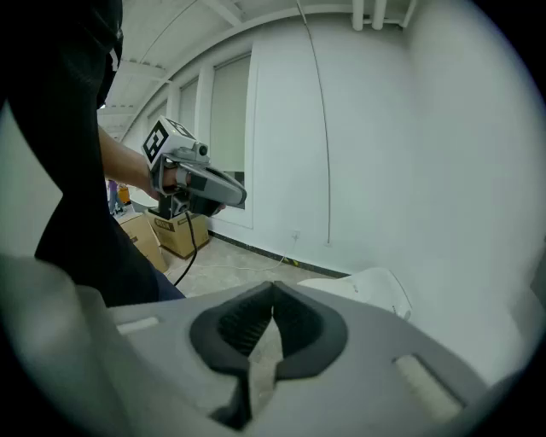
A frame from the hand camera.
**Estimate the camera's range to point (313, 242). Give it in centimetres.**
130.4 centimetres

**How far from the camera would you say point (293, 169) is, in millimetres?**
1145 millimetres

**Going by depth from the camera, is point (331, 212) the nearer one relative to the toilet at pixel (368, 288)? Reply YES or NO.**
NO

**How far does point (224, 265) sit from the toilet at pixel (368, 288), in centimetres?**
138.5 centimetres

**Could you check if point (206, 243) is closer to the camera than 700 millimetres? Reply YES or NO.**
NO

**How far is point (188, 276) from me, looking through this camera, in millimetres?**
1164 millimetres

